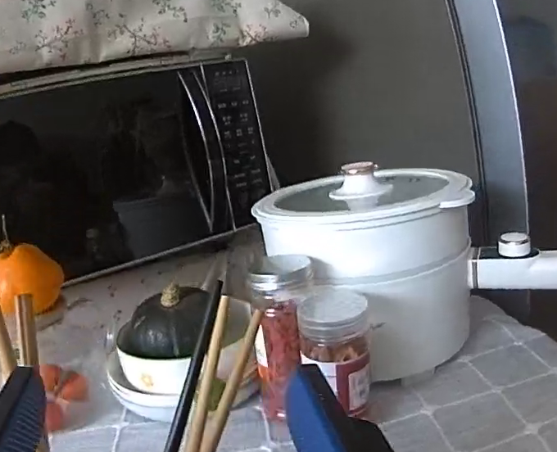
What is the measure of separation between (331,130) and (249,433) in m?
0.561

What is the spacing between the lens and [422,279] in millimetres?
438

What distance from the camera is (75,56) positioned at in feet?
1.750

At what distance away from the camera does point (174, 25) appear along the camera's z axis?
597mm

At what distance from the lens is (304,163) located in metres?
0.925

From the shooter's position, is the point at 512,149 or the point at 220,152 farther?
the point at 220,152

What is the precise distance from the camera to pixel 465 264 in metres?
0.471

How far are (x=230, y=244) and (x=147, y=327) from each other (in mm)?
285

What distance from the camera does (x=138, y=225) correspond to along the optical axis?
0.621m

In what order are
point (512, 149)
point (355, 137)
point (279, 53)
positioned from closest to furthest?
point (512, 149) → point (355, 137) → point (279, 53)

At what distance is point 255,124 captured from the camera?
0.704m

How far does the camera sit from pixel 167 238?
649 millimetres

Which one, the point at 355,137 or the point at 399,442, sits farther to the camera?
the point at 355,137

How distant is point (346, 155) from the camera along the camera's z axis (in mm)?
836

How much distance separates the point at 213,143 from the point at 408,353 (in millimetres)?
370

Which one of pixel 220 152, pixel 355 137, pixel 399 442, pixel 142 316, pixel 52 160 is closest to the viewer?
pixel 399 442

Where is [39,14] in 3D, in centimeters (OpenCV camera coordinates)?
(-26.3, -25.0, 49.9)

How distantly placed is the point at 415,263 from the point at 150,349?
25.6cm

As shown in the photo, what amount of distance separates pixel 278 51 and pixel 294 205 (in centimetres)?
48.1

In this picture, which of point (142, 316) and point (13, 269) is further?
point (142, 316)

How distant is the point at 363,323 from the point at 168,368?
176 mm

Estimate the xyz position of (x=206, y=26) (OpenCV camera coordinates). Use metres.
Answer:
(-0.085, -0.261, 0.621)

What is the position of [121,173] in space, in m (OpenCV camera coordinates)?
(-0.191, -0.066, 0.598)
